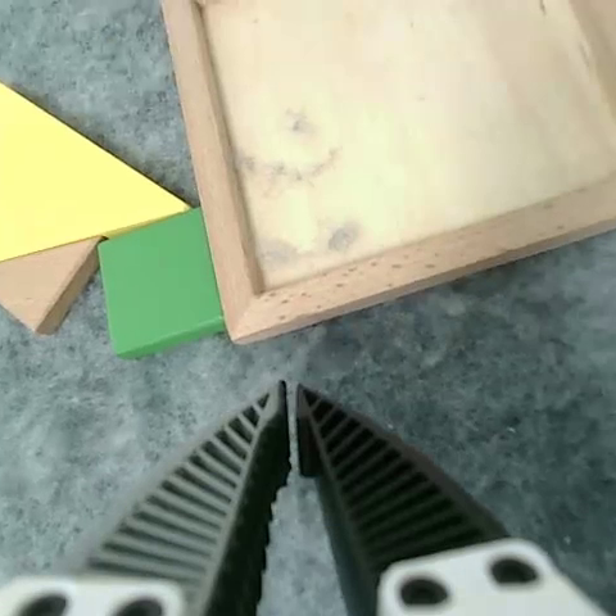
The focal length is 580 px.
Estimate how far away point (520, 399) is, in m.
0.134
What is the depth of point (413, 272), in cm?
14.1
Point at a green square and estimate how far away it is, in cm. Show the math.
Location: (159, 284)
Edge pixels: (144, 224), (172, 345)
Span in the image = √((172 − 144)² + (345 − 224)²) = 124 px
Physical span ≈ 3.7 cm
Depth = focal length × physical span / span in the image = 580 × 3.7 / 124 = 17.3 cm
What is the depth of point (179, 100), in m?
0.180
